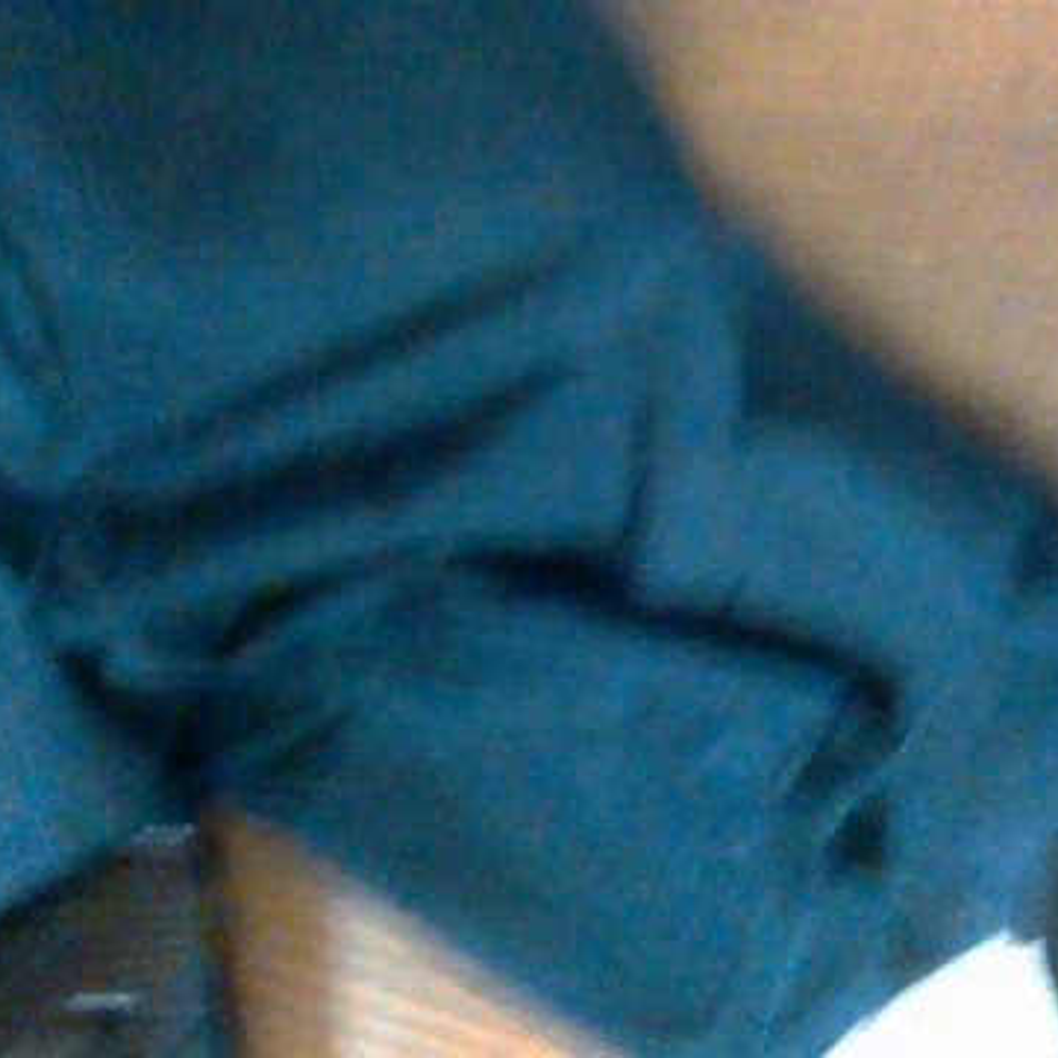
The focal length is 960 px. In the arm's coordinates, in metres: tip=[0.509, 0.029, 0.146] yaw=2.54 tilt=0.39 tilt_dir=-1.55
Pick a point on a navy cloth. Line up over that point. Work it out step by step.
Navy cloth: pixel (292, 459)
Where the gripper would land: (757, 601)
Offset right in the picture ≈ -0.127 m
Offset up in the picture ≈ 0.034 m
Picture right, in the arm's axes = (cos(yaw), sin(yaw)) = (cos(2.54), sin(2.54)) = (-0.824, 0.566)
Picture up, in the arm's axes = (-sin(yaw), cos(yaw)) = (-0.566, -0.824)
Move = offset right * picture right + offset up * picture up = -0.127 * (-0.824, 0.566) + 0.034 * (-0.566, -0.824) = (0.085, -0.100) m
New position = tip + move = (0.509, 0.029) + (0.085, -0.100) = (0.594, -0.071) m
Distance to move = sqrt(0.085^2 + (-0.100)^2) = 0.131 m
Lined up before moving (within 0.02 m)? 0.131 >= 0.02, so no
